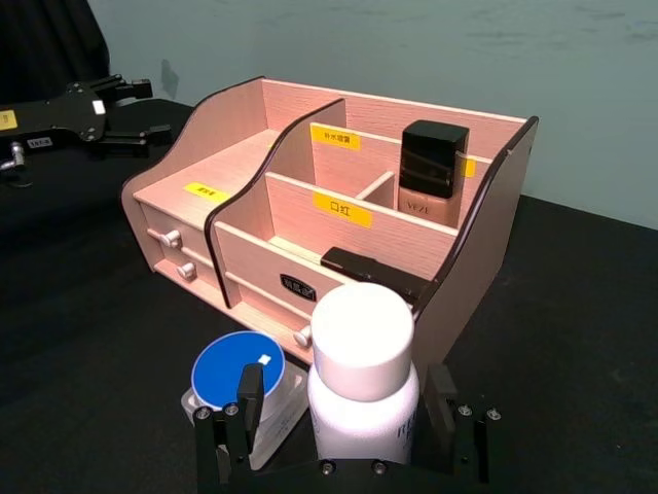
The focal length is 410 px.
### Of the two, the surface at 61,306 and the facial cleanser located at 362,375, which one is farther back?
surface at 61,306

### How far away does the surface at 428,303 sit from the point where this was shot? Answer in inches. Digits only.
8.1

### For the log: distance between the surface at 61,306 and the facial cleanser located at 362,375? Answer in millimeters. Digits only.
345

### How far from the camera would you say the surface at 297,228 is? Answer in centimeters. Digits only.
32.6

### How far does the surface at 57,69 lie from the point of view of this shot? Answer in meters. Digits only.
0.874

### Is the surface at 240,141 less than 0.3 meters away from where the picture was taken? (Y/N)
N.

